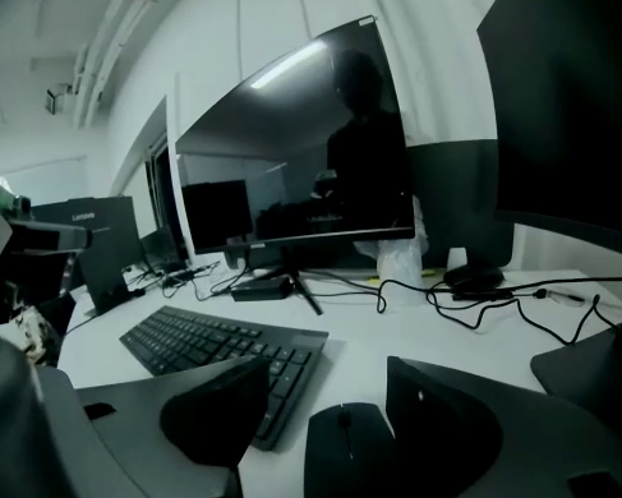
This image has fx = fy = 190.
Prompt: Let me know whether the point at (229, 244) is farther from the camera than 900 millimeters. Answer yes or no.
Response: No.

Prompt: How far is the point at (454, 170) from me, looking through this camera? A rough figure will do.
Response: The camera is 283 millimeters from the point at (454, 170).

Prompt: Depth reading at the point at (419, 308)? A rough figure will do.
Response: Its depth is about 256 millimeters.

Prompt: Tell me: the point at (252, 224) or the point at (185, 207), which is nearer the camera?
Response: The point at (252, 224), I think.

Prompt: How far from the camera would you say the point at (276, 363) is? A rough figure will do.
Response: It's roughly 177 millimeters from the lens.

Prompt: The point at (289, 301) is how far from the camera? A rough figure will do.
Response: The point at (289, 301) sits about 366 millimeters away.

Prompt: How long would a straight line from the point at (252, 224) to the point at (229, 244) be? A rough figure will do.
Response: 109 millimeters or so.

